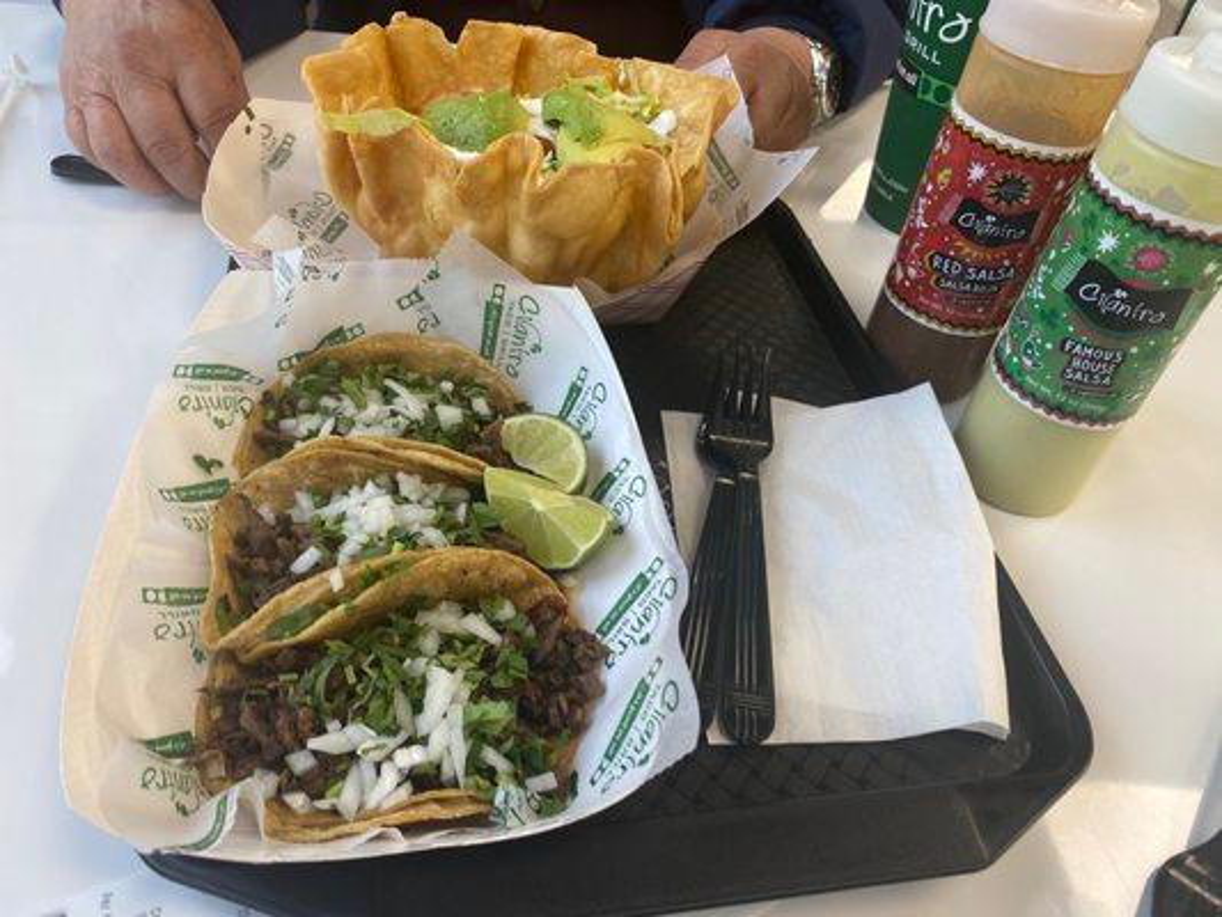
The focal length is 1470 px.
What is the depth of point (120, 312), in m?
0.683
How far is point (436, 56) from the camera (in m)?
0.719
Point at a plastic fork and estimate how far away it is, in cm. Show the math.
Pixel: (741, 553)
Edge pixels: (737, 347), (737, 741)
Size in pixels = 741 - 347 = 394 px
True size ~ 15.4 cm
Distance = focal length * true size / size in pixels = 1470 * 15.4 / 394 = 57.5 cm
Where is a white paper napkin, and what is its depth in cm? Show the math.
Pixel: (870, 569)
Edge pixels: (796, 404), (934, 730)
Size in pixels = sqrt((934 - 796)**2 + (730 - 404)**2) = 354 px
True size ~ 13.9 cm
Distance = focal length * true size / size in pixels = 1470 * 13.9 / 354 = 57.7 cm
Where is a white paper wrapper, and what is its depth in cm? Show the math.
Pixel: (182, 494)
Edge pixels: (67, 700), (627, 397)
Size in pixels = sqrt((627 - 67)**2 + (700 - 397)**2) = 637 px
True size ~ 24.2 cm
Distance = focal length * true size / size in pixels = 1470 * 24.2 / 637 = 55.8 cm
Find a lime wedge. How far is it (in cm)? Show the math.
Pixel: (546, 519)
Edge pixels: (484, 482), (597, 549)
Size in pixels = sqrt((597 - 484)**2 + (549 - 482)**2) = 131 px
True size ~ 5.1 cm
Distance = focal length * true size / size in pixels = 1470 * 5.1 / 131 = 57.2 cm
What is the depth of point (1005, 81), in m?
0.548
